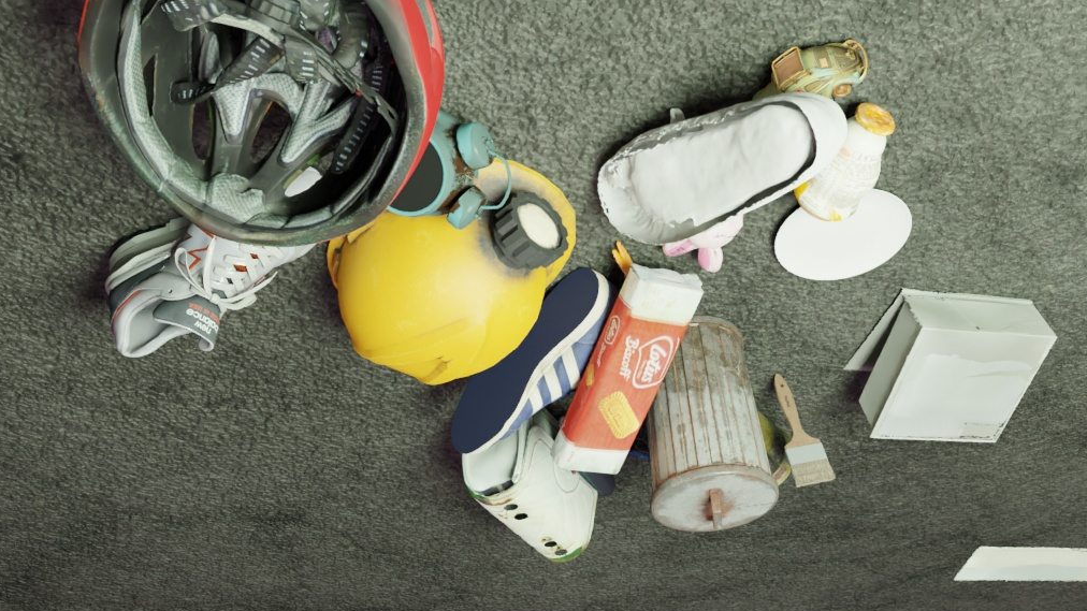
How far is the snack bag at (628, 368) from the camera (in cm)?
97.0
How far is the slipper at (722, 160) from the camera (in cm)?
80.1
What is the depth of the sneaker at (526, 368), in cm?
102.5
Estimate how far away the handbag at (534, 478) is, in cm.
117.0
